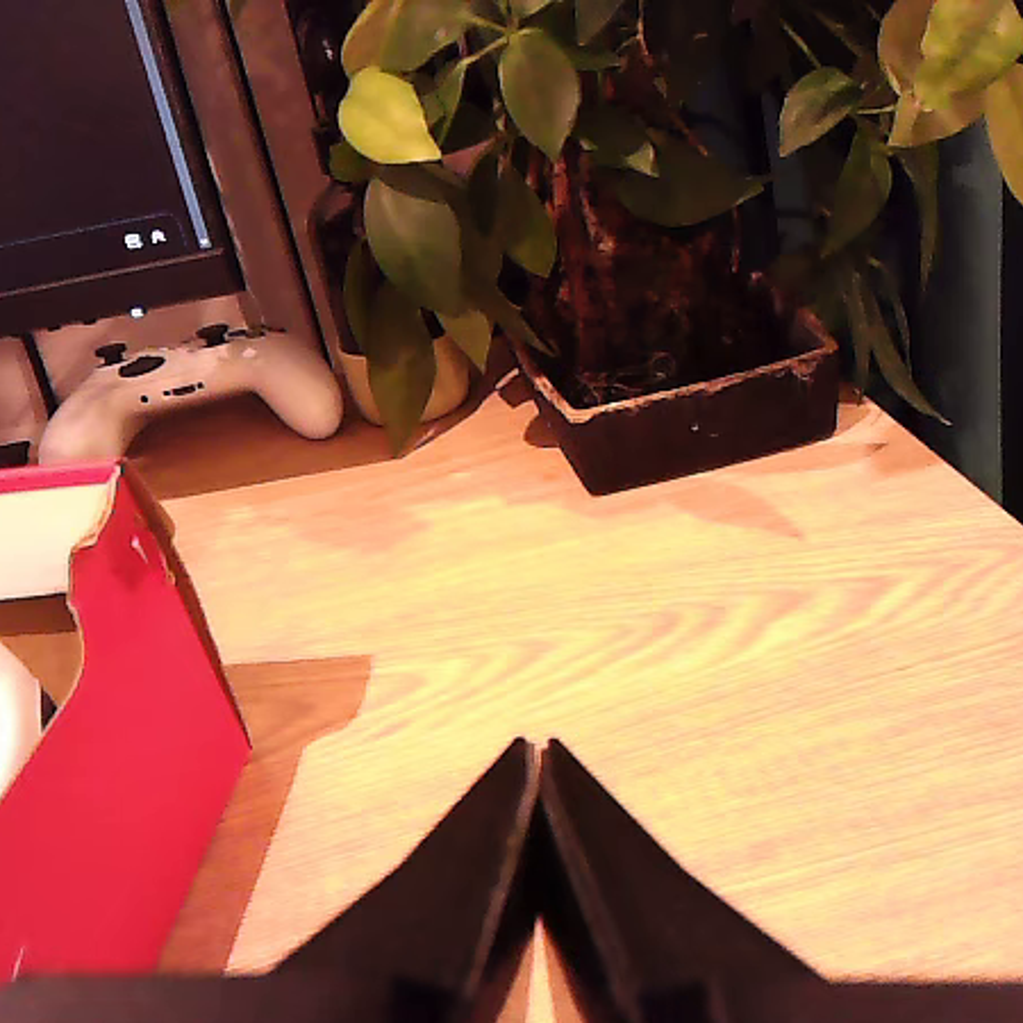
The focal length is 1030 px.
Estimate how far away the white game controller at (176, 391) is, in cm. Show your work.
True size ≈ 13.8 cm
Edges: (65, 403), (330, 375)
Size in pixels = √((330 - 65)² + (403 - 375)²) = 266 px
Distance from the camera = focal length × true size / size in pixels = 1030 × 13.8 / 266 = 53.4 cm
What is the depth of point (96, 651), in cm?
26.3
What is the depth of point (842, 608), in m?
0.356
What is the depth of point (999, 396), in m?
0.596
